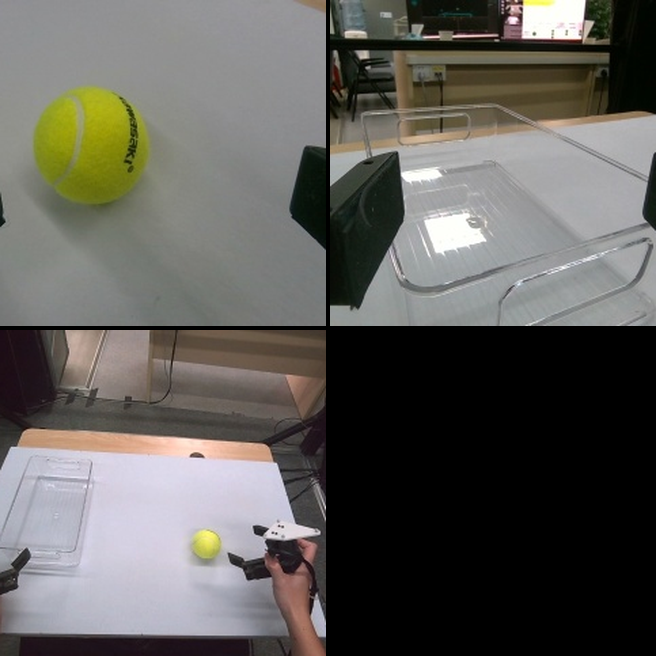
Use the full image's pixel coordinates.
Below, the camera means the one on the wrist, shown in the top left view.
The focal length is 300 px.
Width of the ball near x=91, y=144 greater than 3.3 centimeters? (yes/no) Yes.
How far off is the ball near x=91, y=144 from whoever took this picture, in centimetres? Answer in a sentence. The camera depth at the ball near x=91, y=144 is 14.5 centimeters.
